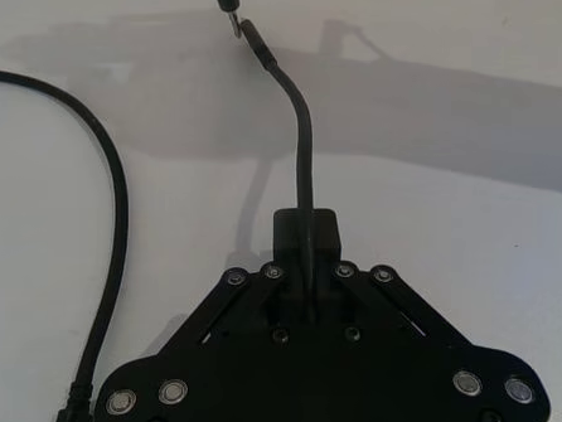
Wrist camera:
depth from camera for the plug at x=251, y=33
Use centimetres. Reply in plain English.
The estimated depth of the plug at x=251, y=33 from the camera is 29 centimeters.
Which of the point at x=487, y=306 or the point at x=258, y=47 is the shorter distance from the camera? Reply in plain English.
Of the two, the point at x=487, y=306 and the point at x=258, y=47, the one nearest the camera is the point at x=487, y=306.
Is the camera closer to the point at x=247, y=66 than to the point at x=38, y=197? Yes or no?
No.
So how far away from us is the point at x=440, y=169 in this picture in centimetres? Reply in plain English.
The camera is separated from the point at x=440, y=169 by 23 centimeters.
